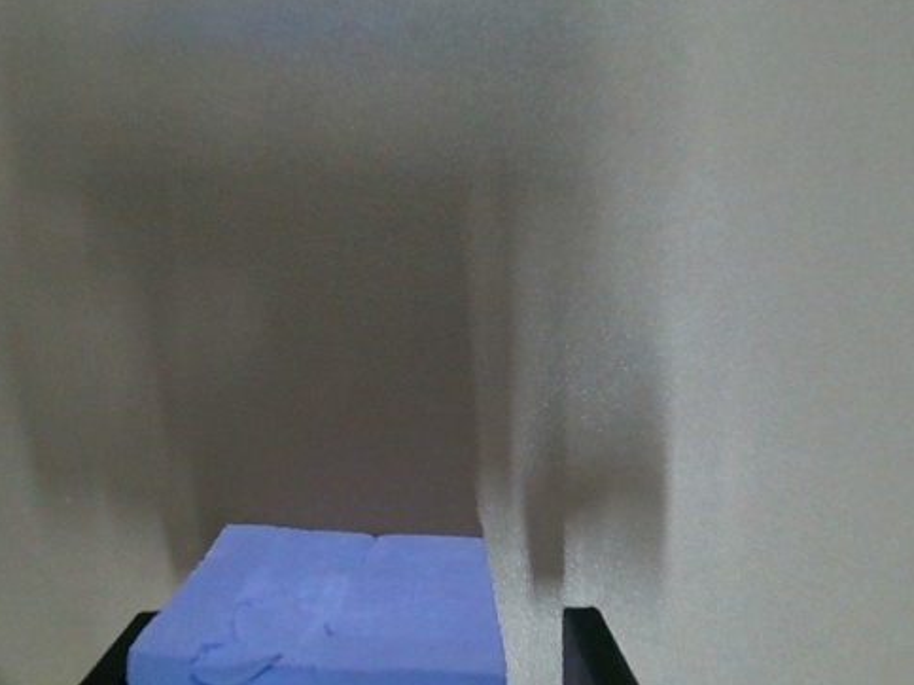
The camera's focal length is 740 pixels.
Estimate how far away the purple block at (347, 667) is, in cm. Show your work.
Physical span ≈ 5.9 cm
Opposite edges: (129, 667), (504, 667)
Apparent span = 504 - 129 = 375 px
Depth = focal length × physical span / apparent span = 740 × 5.9 / 375 = 11.6 cm
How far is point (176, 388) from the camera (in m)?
0.17
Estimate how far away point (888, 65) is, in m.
0.15
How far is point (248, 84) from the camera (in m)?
0.16
